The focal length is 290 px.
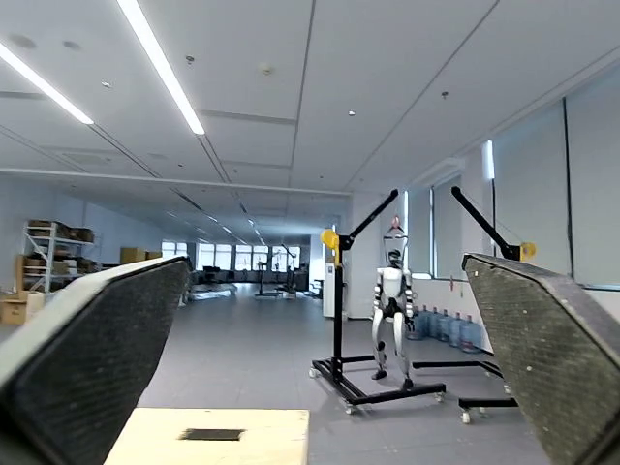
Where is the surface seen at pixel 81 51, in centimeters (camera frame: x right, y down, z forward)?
(-170.5, -138.0, 206.1)

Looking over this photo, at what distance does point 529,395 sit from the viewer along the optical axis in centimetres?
6.6

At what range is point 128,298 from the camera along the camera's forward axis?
2.64 inches

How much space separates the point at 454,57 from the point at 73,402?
97.33 inches

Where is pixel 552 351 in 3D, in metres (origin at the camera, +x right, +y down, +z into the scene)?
(0.047, 0.021, 0.059)

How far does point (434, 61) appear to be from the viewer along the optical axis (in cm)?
201.1

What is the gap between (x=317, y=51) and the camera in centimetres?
199.8

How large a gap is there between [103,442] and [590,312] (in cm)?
10.0

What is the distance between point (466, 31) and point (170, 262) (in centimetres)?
229.7

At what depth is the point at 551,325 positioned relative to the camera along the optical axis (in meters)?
0.060

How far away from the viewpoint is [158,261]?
80mm

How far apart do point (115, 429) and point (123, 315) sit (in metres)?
0.025

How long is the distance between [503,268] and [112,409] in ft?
0.320

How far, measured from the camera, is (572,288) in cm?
6.1

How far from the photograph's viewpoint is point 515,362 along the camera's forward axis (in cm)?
7.1

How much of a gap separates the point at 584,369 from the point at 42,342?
0.094 metres

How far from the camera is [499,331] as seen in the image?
0.078 metres

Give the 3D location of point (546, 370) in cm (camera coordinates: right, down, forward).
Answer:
(4.6, 2.6, 6.1)
